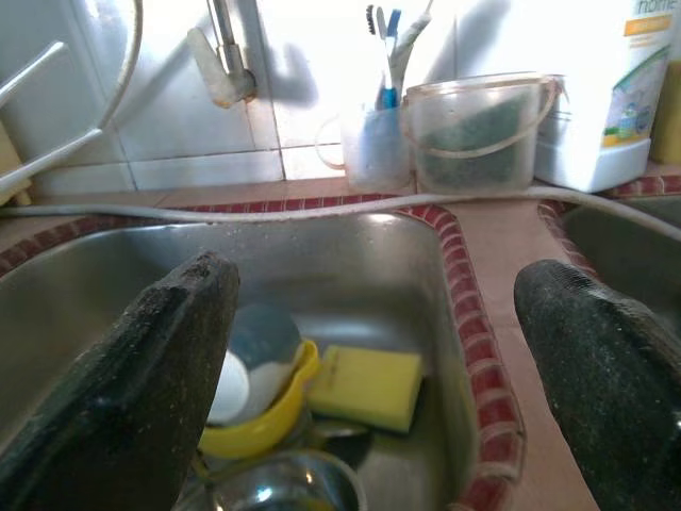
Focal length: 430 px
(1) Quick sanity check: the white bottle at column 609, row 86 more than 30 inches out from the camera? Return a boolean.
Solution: False
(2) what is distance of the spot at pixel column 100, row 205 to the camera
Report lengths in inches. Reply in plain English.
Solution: Maybe 17.7 inches.
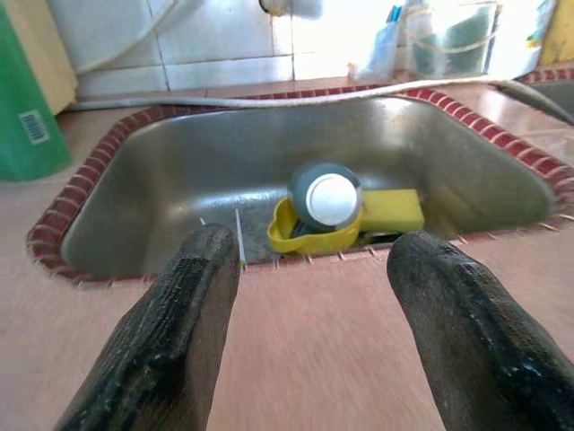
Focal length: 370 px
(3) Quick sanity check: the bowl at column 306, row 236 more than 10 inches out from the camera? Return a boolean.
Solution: True
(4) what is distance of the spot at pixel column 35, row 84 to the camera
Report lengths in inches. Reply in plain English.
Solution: Maybe 11.9 inches.
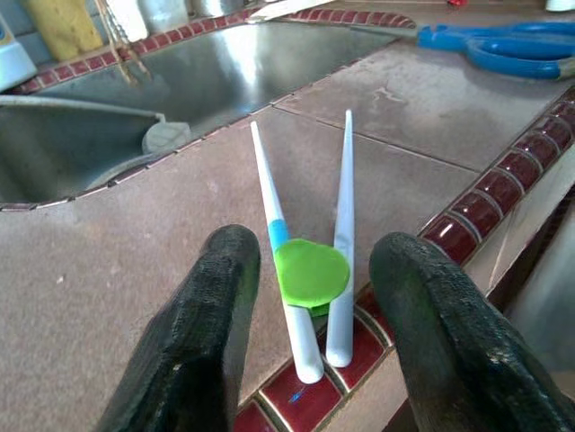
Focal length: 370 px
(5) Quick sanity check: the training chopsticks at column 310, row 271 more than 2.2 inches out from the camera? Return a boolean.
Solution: True
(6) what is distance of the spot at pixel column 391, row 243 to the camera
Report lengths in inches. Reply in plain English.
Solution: Maybe 3.9 inches.
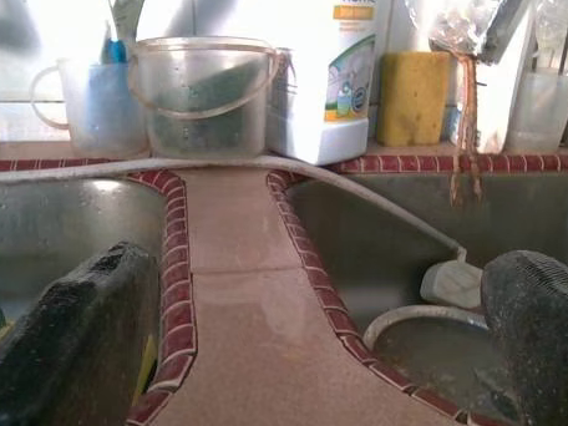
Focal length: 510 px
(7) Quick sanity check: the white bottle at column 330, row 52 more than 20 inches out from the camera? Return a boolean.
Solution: False
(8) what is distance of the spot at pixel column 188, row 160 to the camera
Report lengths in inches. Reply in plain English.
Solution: Maybe 15.8 inches.
